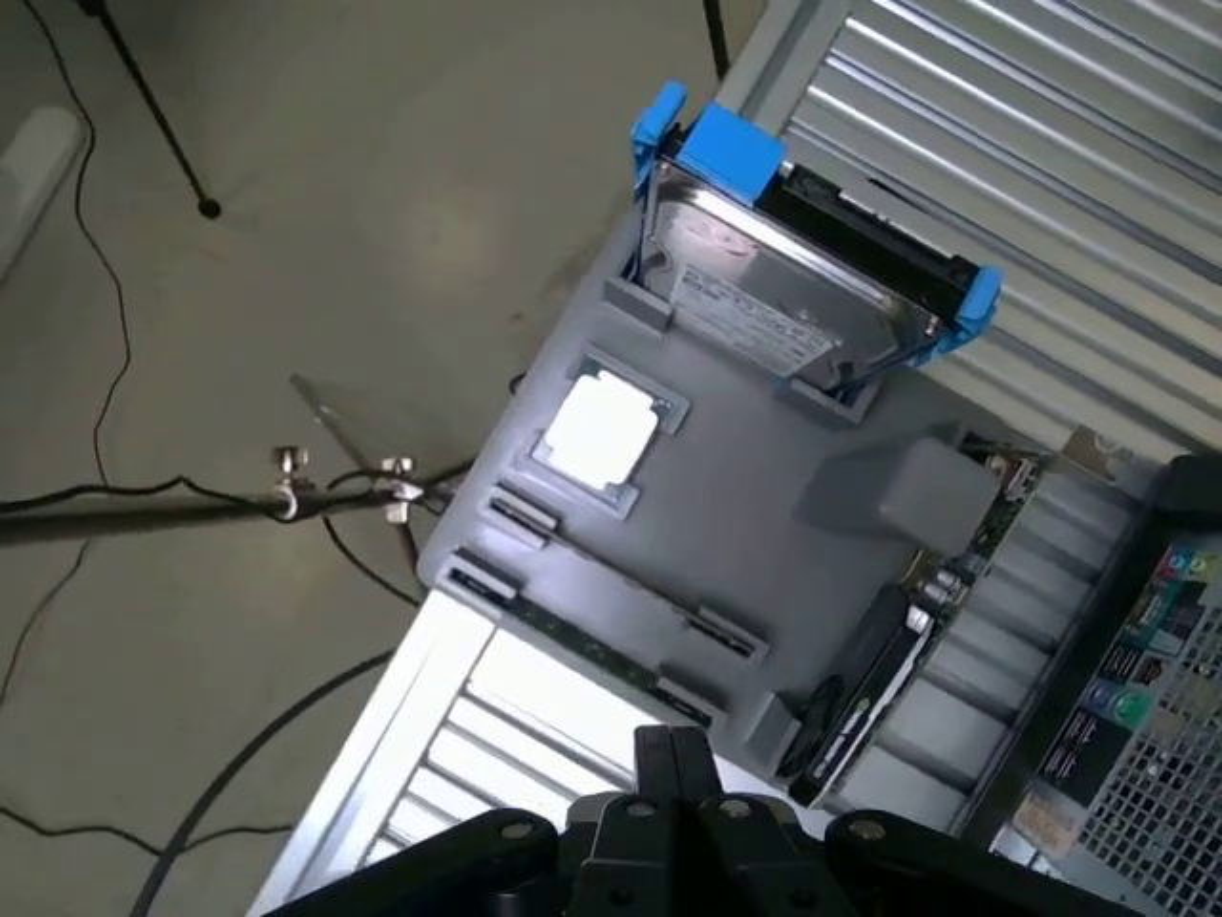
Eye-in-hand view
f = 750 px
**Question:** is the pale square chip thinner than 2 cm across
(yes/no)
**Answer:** No

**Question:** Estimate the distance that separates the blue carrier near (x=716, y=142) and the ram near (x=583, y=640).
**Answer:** 22.4 cm

